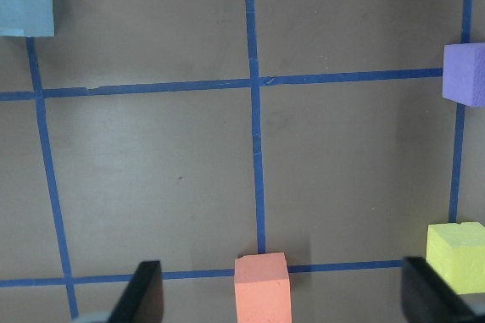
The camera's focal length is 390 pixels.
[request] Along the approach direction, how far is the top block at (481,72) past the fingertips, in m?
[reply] 0.231
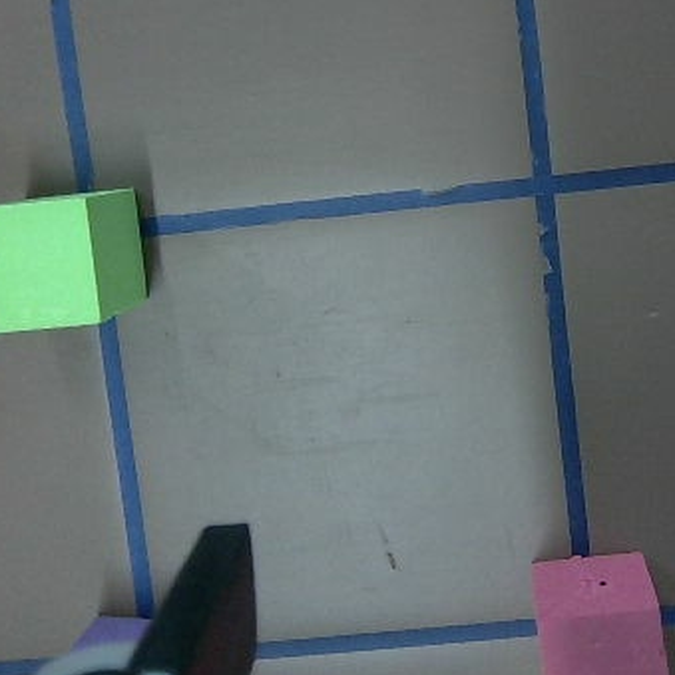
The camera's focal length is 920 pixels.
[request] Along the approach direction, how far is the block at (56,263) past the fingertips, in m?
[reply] 0.269
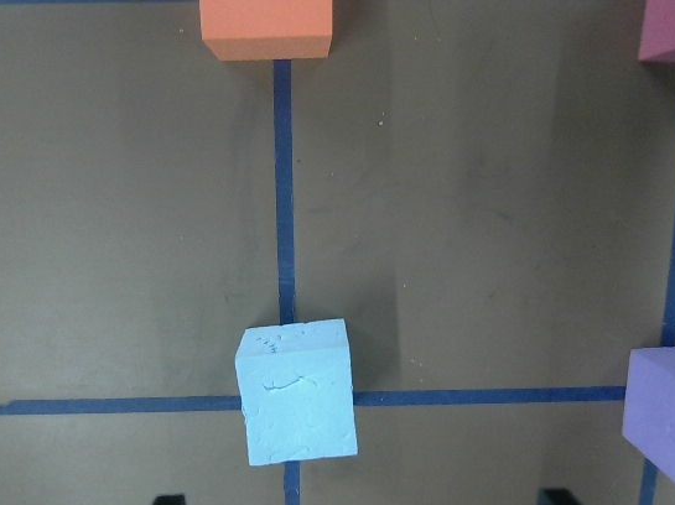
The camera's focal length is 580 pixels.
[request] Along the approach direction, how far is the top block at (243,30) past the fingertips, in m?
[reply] 0.119
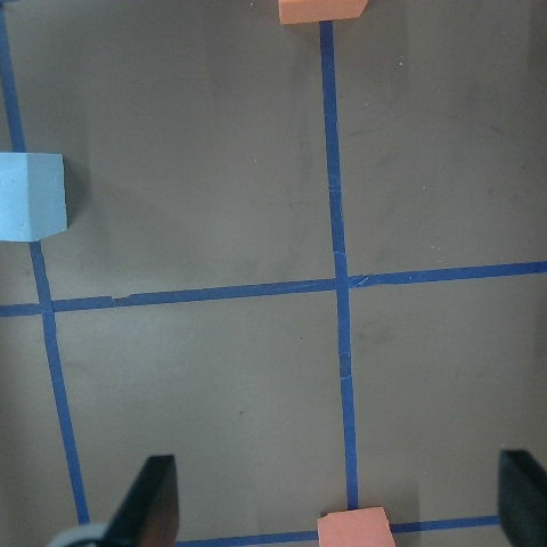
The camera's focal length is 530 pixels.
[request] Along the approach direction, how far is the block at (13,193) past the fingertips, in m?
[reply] 0.207
